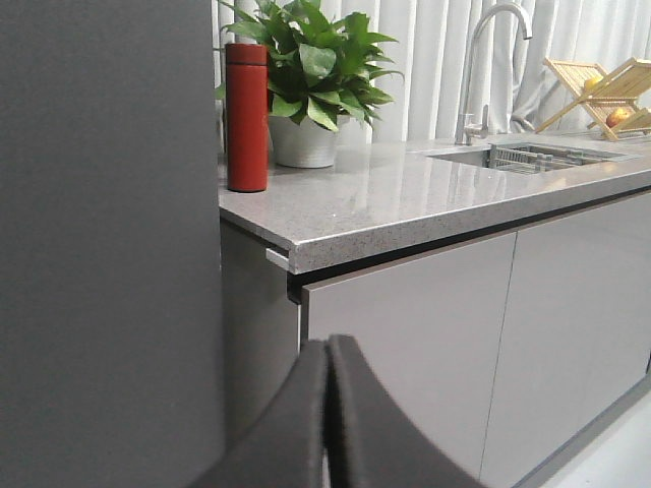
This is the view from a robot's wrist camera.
Report the depth value at the potted plant at [305, 75]. Give it in cm. Answer: 111.4
Less than 100 centimeters from the camera: is that where the spot at [198, 394] is? Answer: yes
Find the depth of the spot at [301, 364]. Give it in cm. Answer: 9.8
If you measured from the camera, would the red bottle at [247, 116] or the spot at [139, 294] be closer? Answer: spot at [139, 294]
From where this photo was taken, how far away is the spot at [625, 297], in cm? Answer: 144.0
Given the spot at [150, 162] and the spot at [313, 85], return the one farther from the camera. Answer: spot at [313, 85]
So how far away from us is the spot at [201, 468] in this picture, in cm? Answer: 66.7
